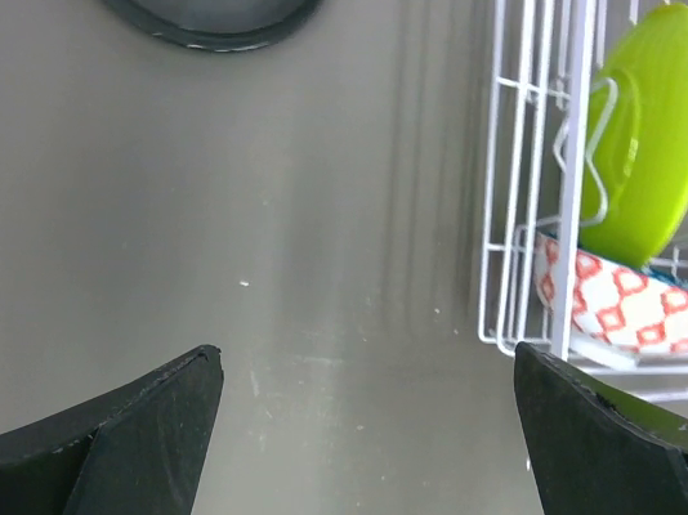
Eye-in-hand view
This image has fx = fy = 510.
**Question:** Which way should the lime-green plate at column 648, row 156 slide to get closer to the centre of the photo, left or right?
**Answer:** left

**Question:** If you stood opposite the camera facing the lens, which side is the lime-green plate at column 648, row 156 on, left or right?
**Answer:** left

